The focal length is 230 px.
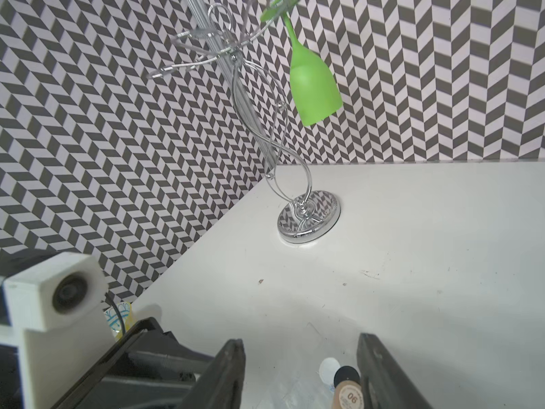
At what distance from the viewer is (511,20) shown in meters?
0.30

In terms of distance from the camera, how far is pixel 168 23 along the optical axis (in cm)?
62.8

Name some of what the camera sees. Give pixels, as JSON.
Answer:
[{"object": "tan lipstick", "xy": [350, 396]}, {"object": "round-capped black lipstick", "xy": [345, 375]}]

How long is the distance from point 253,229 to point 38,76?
1.686ft

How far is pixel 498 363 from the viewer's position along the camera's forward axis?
0.660 ft

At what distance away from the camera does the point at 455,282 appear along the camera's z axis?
0.28m

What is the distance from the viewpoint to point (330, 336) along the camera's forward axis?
29.5 cm

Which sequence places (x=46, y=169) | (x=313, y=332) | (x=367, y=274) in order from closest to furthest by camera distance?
(x=313, y=332) < (x=367, y=274) < (x=46, y=169)

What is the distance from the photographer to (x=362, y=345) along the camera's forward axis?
0.08 m

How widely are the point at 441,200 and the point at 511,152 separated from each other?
0.462 ft

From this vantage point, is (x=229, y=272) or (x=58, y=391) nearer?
(x=58, y=391)

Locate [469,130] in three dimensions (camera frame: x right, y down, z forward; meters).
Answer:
(0.361, -0.127, 0.398)

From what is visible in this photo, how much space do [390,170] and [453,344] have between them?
1.186 ft

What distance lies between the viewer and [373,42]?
42.9 cm

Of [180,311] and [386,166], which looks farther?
[386,166]

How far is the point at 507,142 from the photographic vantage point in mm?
367

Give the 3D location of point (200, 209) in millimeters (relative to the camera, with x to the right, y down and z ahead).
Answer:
(-220, 16, 729)

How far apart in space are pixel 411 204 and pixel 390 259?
0.13m
